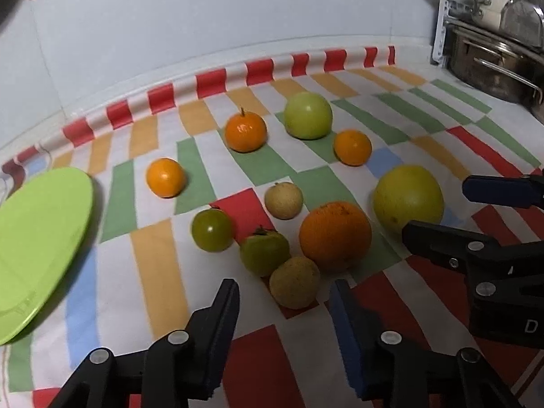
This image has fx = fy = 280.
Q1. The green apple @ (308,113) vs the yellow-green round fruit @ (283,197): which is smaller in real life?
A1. yellow-green round fruit

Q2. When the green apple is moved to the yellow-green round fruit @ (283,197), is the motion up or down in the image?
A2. down

